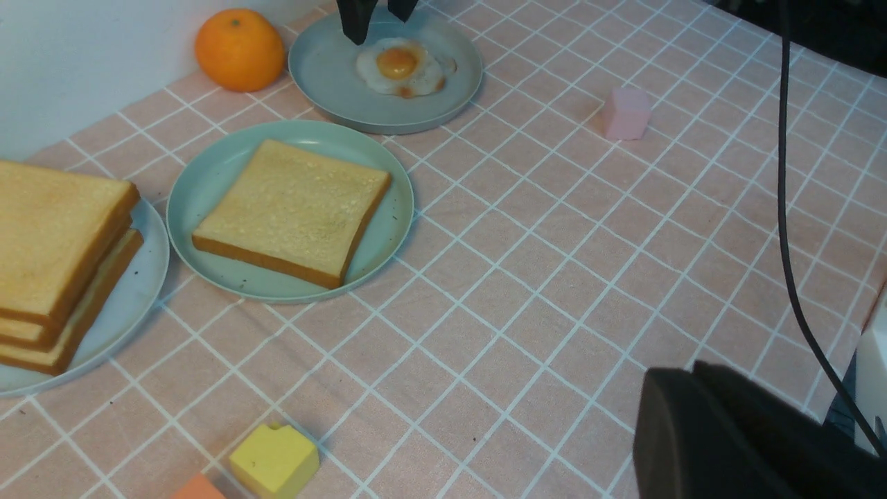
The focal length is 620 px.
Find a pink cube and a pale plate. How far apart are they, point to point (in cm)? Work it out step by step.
Pink cube: at (626, 106), depth ≈ 57.7 cm
Pale plate: at (377, 113), depth ≈ 59.0 cm
Difference in the image plane ≈ 23.1 cm
Depth difference = 59.0 - 57.7 = 1.3 cm
Distance = √(difference in the image plane² + depth difference²) = √(23.1² + 1.3²) = 23.1 cm
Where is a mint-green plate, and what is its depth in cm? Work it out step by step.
Pixel: (208, 177)
Edge pixels: (167, 211), (412, 211)
Apparent size = 412 - 167 = 245 px
Real size ≈ 18.9 cm
Distance = focal length × real size / apparent size = 620 × 18.9 / 245 = 47.8 cm
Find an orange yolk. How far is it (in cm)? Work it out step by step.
Pixel: (396, 61)
Edge pixels: (380, 71), (414, 54)
Apparent size = √((414 - 380)² + (71 - 54)²) = 38 px
Real size ≈ 4.0 cm
Distance = focal length × real size / apparent size = 620 × 4.0 / 38 = 65.3 cm
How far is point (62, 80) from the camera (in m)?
0.514
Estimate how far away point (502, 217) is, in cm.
53.1
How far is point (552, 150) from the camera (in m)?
0.586
